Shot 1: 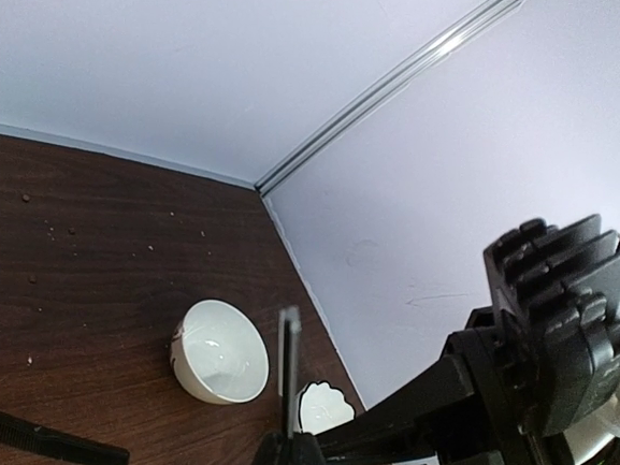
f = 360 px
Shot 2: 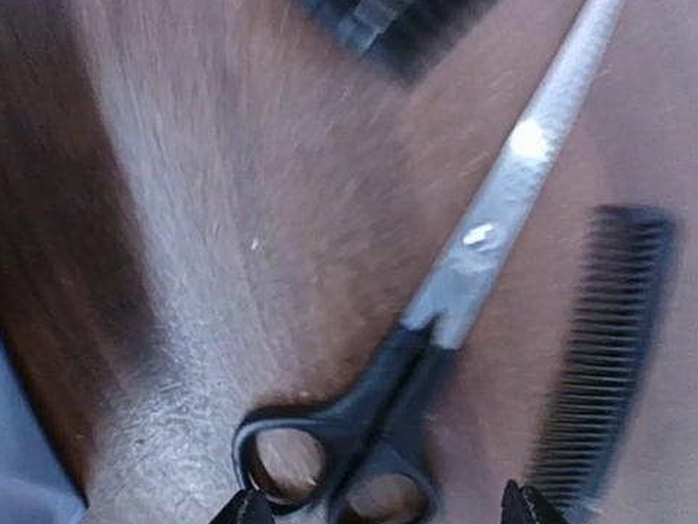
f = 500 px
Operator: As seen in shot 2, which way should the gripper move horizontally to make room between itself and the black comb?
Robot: left
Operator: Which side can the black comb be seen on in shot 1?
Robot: left
